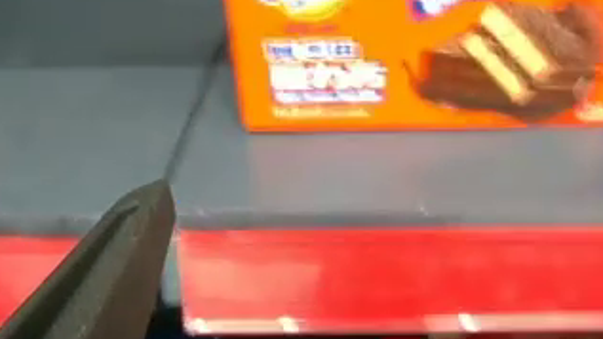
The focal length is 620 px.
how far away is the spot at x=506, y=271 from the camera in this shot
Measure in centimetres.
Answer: 22.3 centimetres
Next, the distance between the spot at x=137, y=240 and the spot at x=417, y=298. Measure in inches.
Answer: 5.8 inches
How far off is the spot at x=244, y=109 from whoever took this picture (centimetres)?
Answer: 28.1 centimetres
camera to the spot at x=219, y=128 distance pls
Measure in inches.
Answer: 11.6 inches
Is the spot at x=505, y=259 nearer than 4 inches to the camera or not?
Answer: no
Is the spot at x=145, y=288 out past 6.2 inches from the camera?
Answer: no
